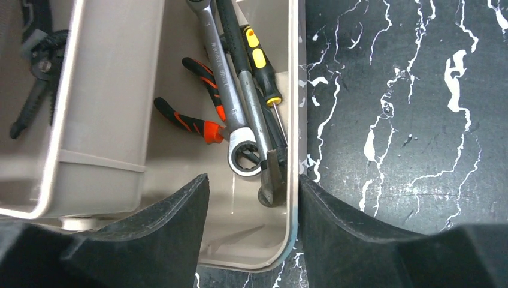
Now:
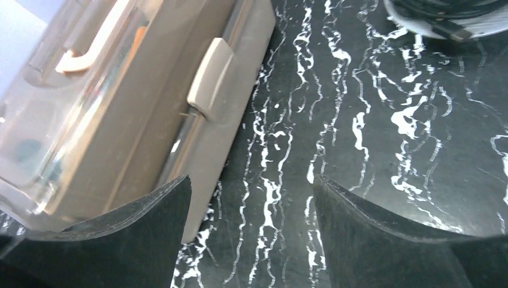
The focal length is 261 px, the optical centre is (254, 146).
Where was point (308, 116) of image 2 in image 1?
[366, 55]
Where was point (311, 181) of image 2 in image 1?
[370, 157]
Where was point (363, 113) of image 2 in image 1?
[465, 51]
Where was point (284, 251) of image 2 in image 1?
hidden
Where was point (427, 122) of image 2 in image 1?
out of view
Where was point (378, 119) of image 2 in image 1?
[493, 62]
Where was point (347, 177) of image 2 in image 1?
[430, 155]
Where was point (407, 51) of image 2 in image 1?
out of view
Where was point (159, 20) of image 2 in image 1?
out of view
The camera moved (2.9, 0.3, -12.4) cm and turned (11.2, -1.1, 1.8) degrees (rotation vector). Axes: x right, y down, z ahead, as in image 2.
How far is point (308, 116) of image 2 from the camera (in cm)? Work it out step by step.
Same point in image 1: (366, 55)
Lens distortion: small
Without the rotation = (366, 55) rotated by (-11.2, 1.1, -1.8) degrees = (364, 105)
Parallax in x = 364 − 308 = 56 px
Pixels from centre = 364 − 254 = 110 px
Depth = (focal length × move right − pixels from centre × move ahead) / parallax = (261 × 2.9 − 110 × (-12.4)) / 56 = (756.9 − (-1364)) / 56 = 2120.9 / 56 = 37.9 cm
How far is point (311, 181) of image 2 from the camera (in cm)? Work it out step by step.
Same point in image 1: (370, 157)
Lens distortion: small
Without the rotation = (370, 157) rotated by (-11.2, 1.1, -1.8) degrees = (380, 206)
Parallax in x = 380 − 311 = 69 px
Pixels from centre = 380 − 254 = 126 px
Depth = (focal length × move right − pixels from centre × move ahead) / parallax = (261 × 2.9 − 126 × (-12.4)) / 69 = (756.9 − (-1562.4)) / 69 = 2319.3 / 69 = 33.6 cm
